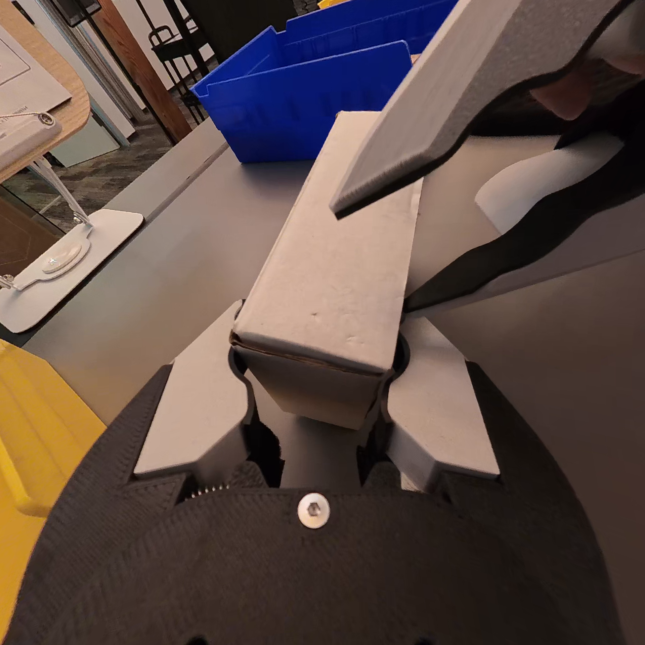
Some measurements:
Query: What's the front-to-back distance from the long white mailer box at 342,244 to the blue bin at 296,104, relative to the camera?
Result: 206 millimeters
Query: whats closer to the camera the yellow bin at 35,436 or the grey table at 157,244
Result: the yellow bin
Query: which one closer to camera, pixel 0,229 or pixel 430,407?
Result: pixel 430,407
